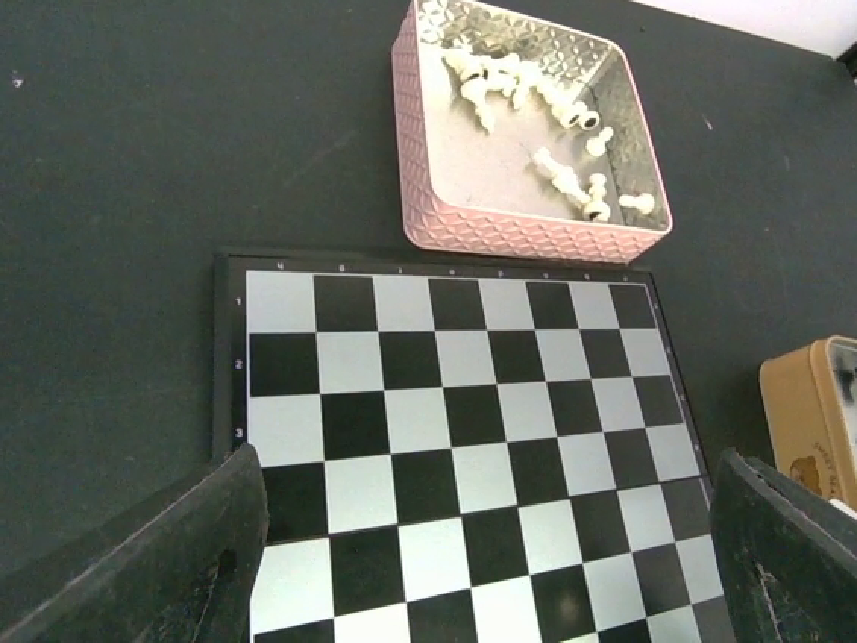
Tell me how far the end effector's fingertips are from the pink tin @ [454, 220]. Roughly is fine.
25 cm
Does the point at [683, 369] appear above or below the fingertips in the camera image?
above
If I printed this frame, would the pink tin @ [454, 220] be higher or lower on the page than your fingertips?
higher
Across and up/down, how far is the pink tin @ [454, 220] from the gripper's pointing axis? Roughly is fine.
2 cm to the left, then 4 cm down
